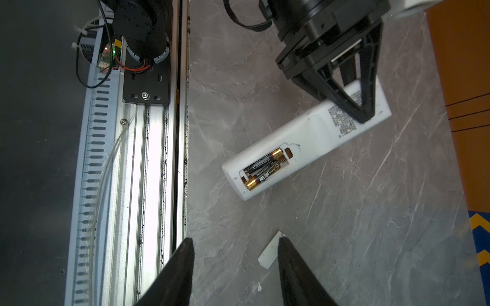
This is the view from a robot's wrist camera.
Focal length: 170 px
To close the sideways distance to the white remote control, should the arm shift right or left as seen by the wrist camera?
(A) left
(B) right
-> (B)
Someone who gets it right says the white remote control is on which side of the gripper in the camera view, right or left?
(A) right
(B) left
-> (A)
